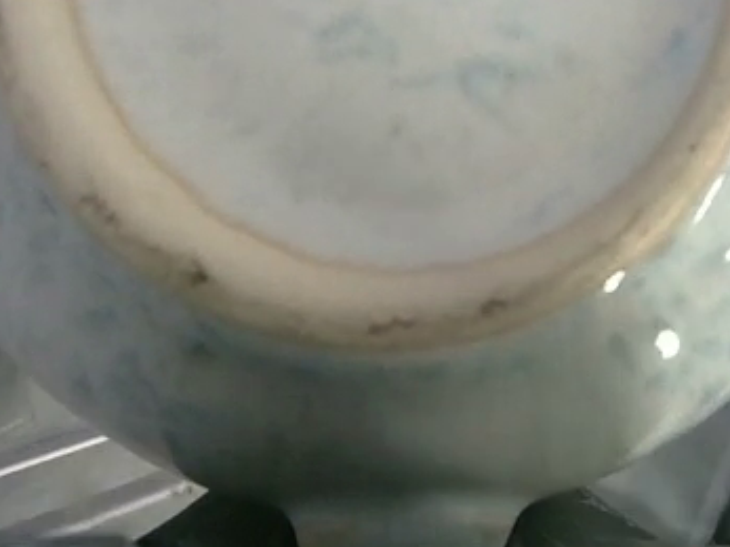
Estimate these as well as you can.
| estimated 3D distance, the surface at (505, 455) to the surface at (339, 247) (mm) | 21 |
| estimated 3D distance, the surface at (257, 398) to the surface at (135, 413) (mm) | 12 |
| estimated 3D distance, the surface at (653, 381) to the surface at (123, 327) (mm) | 40 |
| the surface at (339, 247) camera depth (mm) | 57 |
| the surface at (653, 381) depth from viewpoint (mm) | 61 |
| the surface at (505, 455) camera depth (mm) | 62 |
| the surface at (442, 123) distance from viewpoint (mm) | 55 |
